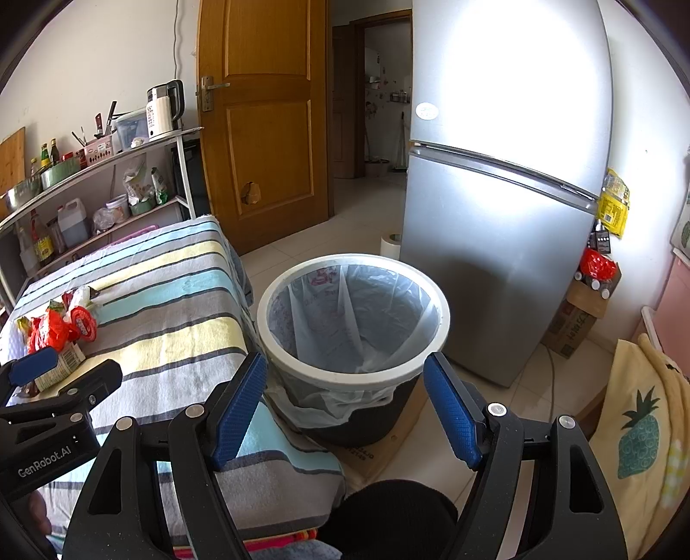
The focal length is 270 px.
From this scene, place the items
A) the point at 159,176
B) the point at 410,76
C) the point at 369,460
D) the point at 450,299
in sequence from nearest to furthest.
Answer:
the point at 369,460 → the point at 450,299 → the point at 159,176 → the point at 410,76

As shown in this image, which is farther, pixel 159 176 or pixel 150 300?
pixel 159 176

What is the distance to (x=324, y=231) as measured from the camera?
5.390ft

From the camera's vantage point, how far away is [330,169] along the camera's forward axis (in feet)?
5.365

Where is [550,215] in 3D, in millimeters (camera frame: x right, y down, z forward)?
(426, -153, 407)

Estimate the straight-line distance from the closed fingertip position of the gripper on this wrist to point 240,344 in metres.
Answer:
0.138

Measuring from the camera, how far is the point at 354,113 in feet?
7.953

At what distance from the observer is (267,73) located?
97.3 cm

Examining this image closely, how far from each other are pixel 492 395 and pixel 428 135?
76.5 centimetres

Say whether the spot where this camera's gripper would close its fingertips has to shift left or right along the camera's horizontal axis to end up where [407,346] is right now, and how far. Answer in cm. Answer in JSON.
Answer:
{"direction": "right", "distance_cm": 9.7}

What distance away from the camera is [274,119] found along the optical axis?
1155 mm

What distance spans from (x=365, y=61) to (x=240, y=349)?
11.445 ft

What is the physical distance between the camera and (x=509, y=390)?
69.5 cm

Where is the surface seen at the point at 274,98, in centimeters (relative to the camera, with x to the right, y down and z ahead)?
(-35.8, -99.4, 108.7)

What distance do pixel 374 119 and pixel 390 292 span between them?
10.668 feet

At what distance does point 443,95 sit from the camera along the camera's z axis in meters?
0.455

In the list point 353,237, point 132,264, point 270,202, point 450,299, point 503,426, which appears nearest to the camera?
point 503,426

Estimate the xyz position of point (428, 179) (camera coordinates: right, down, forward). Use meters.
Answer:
(0.211, -0.271, 0.592)

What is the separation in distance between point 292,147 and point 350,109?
1.630 m

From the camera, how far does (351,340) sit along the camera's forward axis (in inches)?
19.56

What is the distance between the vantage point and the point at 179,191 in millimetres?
1149

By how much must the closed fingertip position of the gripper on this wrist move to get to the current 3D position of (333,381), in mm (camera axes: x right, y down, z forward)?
(-10, 49, 110)

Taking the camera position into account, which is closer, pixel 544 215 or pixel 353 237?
pixel 544 215

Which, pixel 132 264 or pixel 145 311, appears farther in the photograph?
pixel 132 264

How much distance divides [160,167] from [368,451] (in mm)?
1554

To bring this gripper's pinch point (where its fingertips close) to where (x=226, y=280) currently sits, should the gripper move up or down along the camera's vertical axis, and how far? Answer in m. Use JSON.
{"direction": "up", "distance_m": 0.049}

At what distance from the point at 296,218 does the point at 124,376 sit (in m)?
1.490
